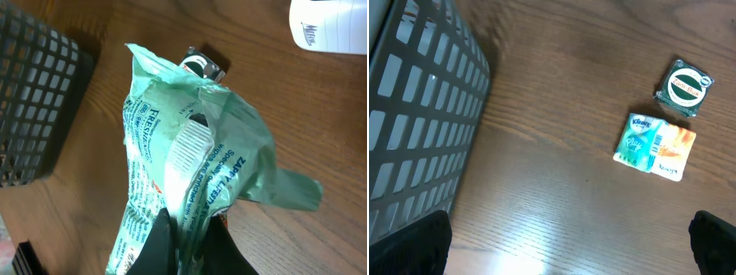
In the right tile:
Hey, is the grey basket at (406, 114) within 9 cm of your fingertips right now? No.
